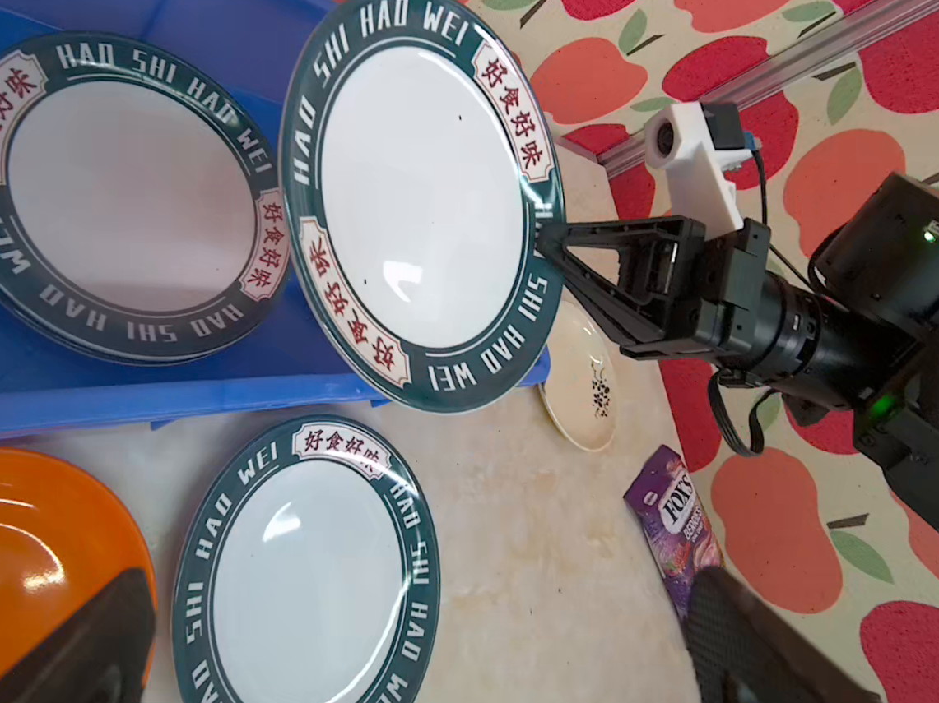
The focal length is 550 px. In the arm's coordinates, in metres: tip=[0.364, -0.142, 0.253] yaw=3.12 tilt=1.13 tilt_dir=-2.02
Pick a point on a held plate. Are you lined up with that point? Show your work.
Held plate: at (419, 196)
Spot straight below the gripper: (68, 599)
Offset right in the image ~ 0.069 m
Offset up in the image ~ 0.155 m
Image right, in the arm's axes = (cos(yaw), sin(yaw)) = (cos(3.12), sin(3.12)) = (-1.000, 0.022)
Image up, in the arm's axes = (-sin(yaw), cos(yaw)) = (-0.022, -1.000)
Move = offset right * image right + offset up * image up = 0.069 * (-1.000, 0.022) + 0.155 * (-0.022, -1.000) = (-0.072, -0.153) m
New position = tip + move = (0.364, -0.142) + (-0.072, -0.153) = (0.292, -0.295) m
Distance to move = sqrt((-0.072)**2 + (-0.153)**2) = 0.169 m
Lined up (within 0.02 m)? 0.169 >= 0.02, so no
